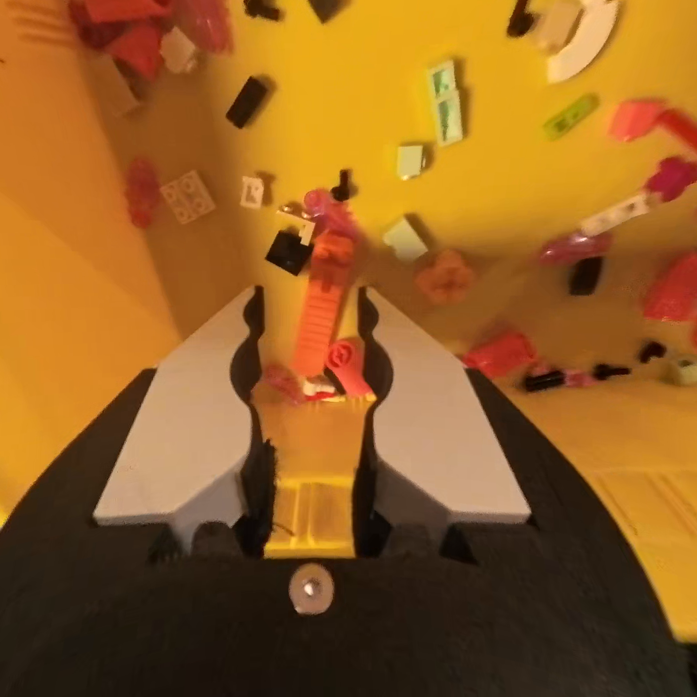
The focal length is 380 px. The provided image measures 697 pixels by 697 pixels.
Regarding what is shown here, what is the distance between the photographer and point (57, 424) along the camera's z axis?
113 millimetres

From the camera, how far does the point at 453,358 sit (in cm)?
10.1

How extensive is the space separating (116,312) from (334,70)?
118 millimetres

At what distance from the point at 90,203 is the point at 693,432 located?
0.252 meters

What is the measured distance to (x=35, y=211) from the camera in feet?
0.341

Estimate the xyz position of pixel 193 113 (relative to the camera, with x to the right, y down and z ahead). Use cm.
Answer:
(-5.7, -8.6, 12.8)

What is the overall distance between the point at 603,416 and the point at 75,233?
8.84 inches

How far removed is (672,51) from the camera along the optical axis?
4.92 inches

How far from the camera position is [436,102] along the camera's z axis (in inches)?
4.89

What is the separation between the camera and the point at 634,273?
0.165 meters

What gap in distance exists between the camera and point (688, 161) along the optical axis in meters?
0.141

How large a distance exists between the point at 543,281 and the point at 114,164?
18.0cm

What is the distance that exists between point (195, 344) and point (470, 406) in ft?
0.230

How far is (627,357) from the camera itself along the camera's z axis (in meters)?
0.187

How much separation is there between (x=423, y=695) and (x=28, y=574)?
5.5 cm

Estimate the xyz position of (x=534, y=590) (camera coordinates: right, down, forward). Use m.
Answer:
(0.026, 0.034, 0.058)

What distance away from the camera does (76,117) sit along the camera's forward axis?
0.118 m

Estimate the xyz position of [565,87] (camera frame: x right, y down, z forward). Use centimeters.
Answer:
(7.1, -8.8, 12.8)
